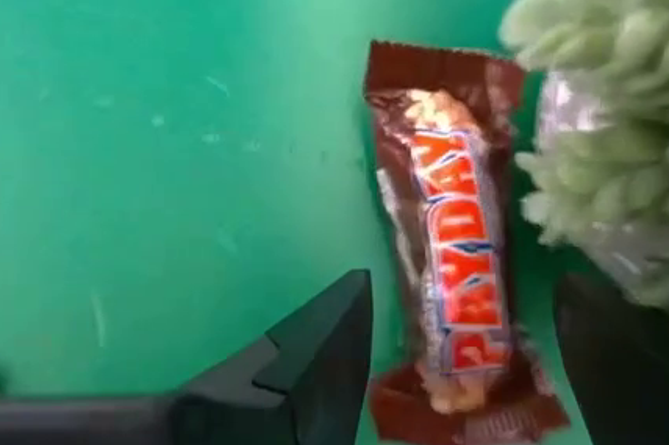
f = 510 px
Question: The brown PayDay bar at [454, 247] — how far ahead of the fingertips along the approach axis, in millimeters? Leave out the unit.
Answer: 8

